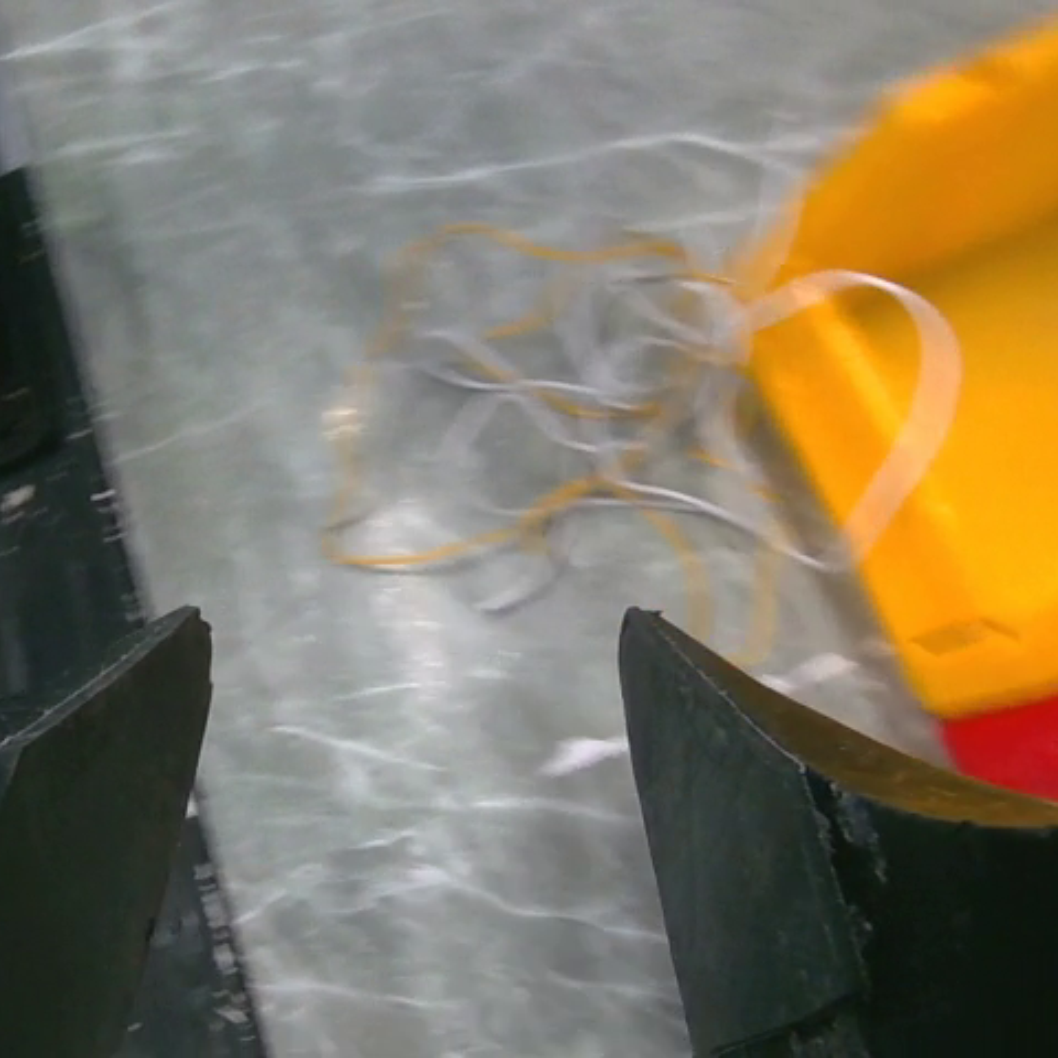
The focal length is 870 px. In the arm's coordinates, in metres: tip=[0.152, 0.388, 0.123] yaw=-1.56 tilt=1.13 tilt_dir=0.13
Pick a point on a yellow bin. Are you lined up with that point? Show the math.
Yellow bin: at (984, 197)
Where the gripper would land if lowered vertically: (521, 675)
Gap right in the image ≈ 0.125 m
Gap up in the image ≈ 0.113 m
Image right, in the arm's axes = (cos(yaw), sin(yaw)) = (cos(-1.56), sin(-1.56)) = (0.011, -1.000)
Image up, in the arm's axes = (-sin(yaw), cos(yaw)) = (1.000, 0.011)
Move = gap right * image right + gap up * image up = 0.125 * (0.011, -1.000) + 0.113 * (1.000, 0.011) = (0.114, -0.124) m
Target = tip + move = (0.152, 0.388) + (0.114, -0.124) = (0.266, 0.264) m
Distance to move = sqrt(0.114^2 + (-0.124)^2) = 0.168 m
Lined up (within 0.02 m)? 0.168 >= 0.02, so no
